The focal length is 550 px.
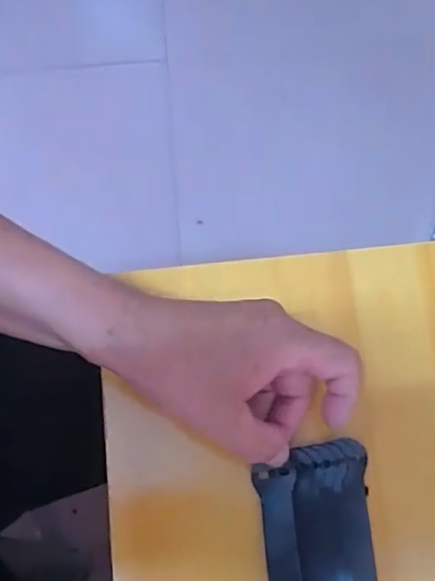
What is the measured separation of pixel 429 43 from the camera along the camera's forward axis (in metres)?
1.123

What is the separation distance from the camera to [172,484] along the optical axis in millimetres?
480

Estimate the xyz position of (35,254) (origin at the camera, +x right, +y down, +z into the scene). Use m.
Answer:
(-0.091, -0.013, 0.308)

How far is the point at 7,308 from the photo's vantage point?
0.305 meters

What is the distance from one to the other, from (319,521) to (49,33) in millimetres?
1084

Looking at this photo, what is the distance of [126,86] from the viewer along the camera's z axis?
1136 mm

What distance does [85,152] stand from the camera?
119.0cm

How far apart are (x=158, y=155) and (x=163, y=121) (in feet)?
0.209

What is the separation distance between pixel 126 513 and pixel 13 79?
36.08 inches

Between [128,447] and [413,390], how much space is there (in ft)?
0.880

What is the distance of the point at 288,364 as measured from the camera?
0.281m

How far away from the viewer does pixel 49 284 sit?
29.8 centimetres

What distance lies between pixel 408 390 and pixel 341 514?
91 mm

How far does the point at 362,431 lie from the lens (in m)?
0.331

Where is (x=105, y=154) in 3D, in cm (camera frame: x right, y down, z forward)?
(-20.7, -24.5, 119.2)

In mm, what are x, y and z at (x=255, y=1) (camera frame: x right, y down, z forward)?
(90, -541, 1205)

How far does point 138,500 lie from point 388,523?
245 mm

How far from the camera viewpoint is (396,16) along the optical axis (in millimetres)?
1135
